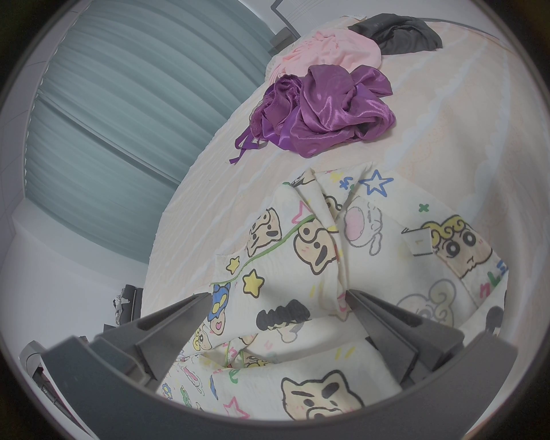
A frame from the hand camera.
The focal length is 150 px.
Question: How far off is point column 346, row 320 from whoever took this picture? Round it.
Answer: ~8 cm.

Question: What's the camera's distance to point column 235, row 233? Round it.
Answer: ~20 cm.

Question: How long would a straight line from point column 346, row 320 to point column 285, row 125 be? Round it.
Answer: ~22 cm.

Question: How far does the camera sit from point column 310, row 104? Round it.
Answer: ~15 cm.

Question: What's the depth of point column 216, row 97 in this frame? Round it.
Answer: ~100 cm.

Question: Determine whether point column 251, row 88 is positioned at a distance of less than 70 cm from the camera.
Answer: No.

